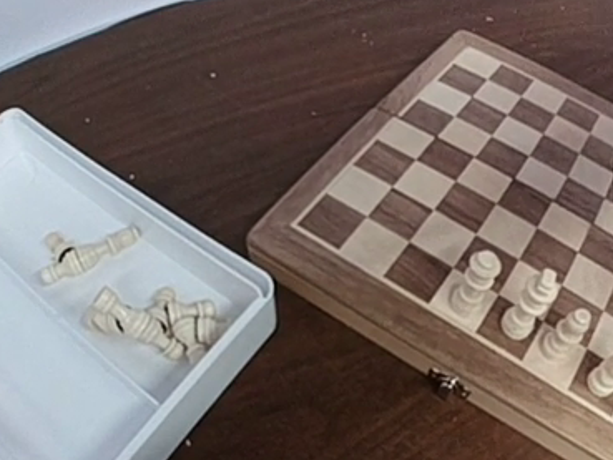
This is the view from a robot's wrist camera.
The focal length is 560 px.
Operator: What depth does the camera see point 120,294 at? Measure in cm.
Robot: 33.4 centimetres
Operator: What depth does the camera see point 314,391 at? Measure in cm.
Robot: 30.1 centimetres
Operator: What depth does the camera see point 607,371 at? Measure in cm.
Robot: 25.4 centimetres
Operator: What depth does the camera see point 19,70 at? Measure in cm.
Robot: 48.7 centimetres
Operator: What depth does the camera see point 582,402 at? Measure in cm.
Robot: 26.7 centimetres
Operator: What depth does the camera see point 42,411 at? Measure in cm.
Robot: 28.9 centimetres
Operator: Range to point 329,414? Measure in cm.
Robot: 29.3 centimetres
